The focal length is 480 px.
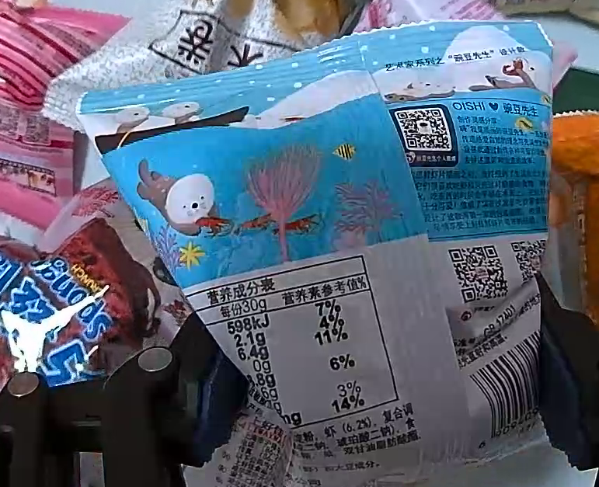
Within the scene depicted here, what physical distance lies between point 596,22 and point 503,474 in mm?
212

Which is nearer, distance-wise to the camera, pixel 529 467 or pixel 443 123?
pixel 443 123

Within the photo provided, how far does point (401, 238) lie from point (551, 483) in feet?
0.473

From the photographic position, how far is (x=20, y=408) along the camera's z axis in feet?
0.238

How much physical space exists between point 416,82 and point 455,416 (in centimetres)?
6.6

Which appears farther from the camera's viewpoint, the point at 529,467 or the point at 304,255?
the point at 529,467

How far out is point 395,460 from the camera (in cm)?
9.1

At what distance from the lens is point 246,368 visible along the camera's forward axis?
0.291ft

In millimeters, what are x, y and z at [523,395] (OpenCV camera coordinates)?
(43, 32, 85)

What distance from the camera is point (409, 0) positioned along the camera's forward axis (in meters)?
0.165

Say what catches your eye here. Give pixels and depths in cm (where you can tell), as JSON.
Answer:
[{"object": "blue snack bag", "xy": [330, 216], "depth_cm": 8.3}, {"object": "dark foil packet", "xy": [50, 317]}]

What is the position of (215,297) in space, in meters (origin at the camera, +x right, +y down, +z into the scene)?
(-0.015, 0.010, 0.087)

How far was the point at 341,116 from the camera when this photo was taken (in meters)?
0.083

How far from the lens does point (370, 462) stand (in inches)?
3.63

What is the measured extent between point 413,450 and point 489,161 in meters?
0.060

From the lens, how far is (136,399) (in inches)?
2.98

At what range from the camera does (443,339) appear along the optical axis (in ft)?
0.279
